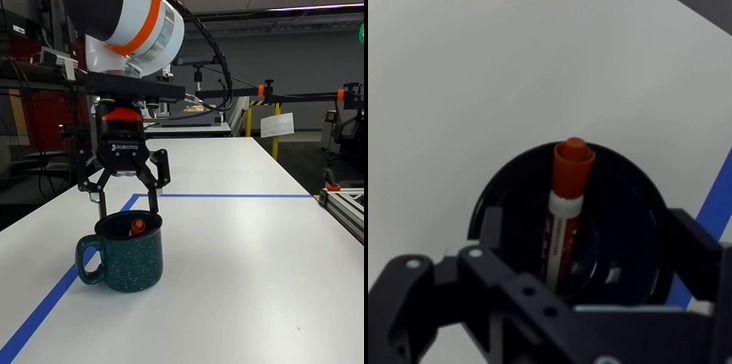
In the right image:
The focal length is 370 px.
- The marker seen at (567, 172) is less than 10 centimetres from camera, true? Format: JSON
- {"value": false}
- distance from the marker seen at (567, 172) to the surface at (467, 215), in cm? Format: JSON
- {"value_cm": 11.2}
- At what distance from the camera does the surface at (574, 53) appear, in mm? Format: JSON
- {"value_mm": 295}
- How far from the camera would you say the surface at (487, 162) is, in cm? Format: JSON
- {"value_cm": 26.6}
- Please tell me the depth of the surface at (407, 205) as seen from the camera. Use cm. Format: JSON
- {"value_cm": 24.9}
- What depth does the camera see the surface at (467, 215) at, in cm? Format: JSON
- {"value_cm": 25.7}
